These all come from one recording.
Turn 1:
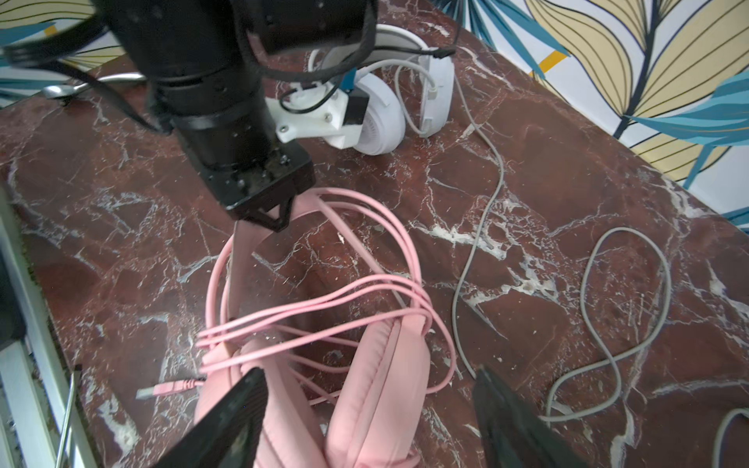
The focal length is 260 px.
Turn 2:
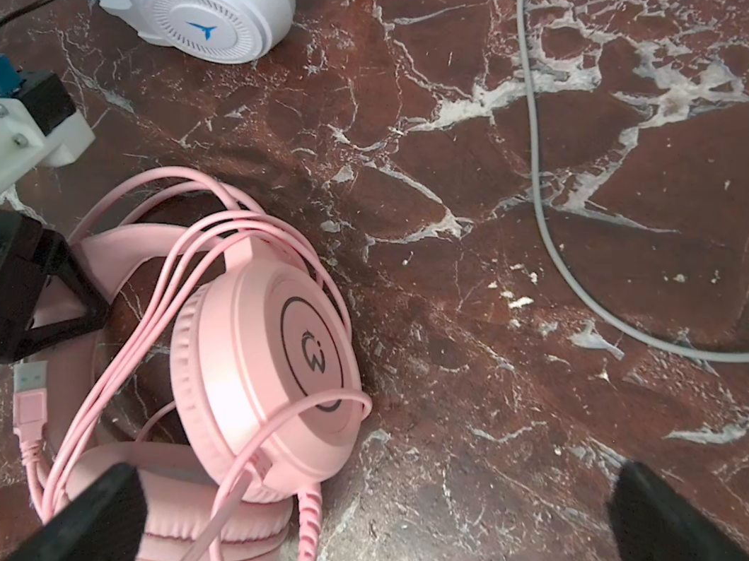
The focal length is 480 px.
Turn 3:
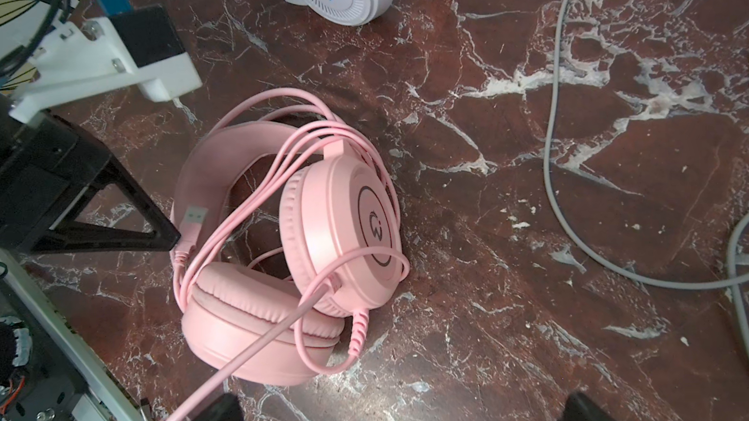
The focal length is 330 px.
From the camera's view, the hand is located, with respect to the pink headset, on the right.
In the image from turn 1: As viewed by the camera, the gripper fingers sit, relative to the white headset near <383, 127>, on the left.
